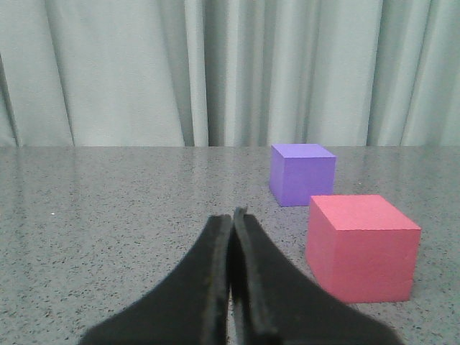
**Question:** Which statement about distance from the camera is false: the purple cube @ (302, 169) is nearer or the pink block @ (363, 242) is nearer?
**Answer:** the purple cube is nearer

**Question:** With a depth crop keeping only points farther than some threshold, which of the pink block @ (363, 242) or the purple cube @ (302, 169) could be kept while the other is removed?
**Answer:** the purple cube

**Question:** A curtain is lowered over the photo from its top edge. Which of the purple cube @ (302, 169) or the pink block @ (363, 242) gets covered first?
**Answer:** the purple cube

